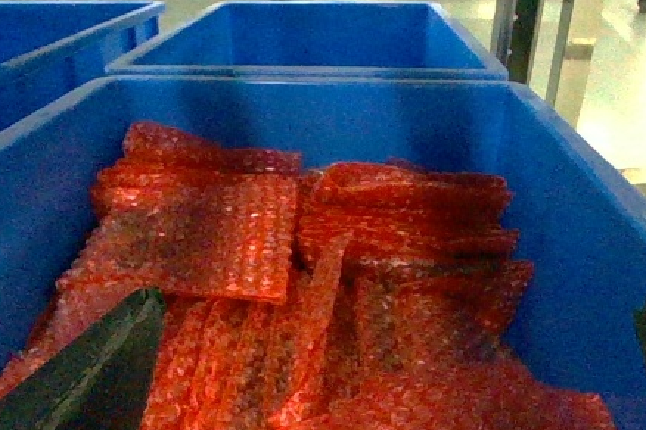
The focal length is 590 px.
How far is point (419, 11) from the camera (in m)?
0.90
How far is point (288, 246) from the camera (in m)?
0.36
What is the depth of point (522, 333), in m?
0.38
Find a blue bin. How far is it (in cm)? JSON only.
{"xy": [409, 40], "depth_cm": 92.6}
